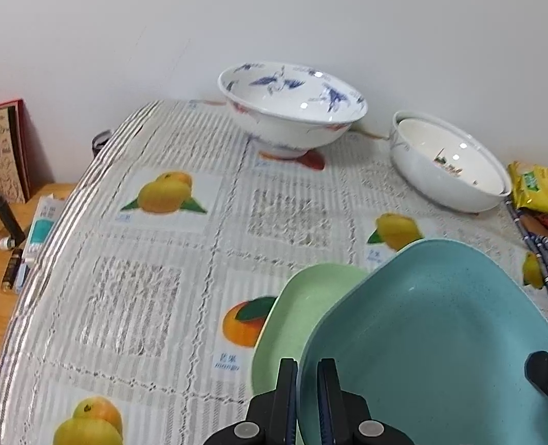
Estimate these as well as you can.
The distance between the lens and the point at <347, 40> is 40 cm.
Looking through the camera, the point at <96, 97> is about 46 cm away.
The distance from the camera to the point at <352, 398> is 8 cm.
The distance from the camera to the point at <402, 140> is 36 cm.
Looking through the camera, the point at <335, 346> is about 12 cm away.
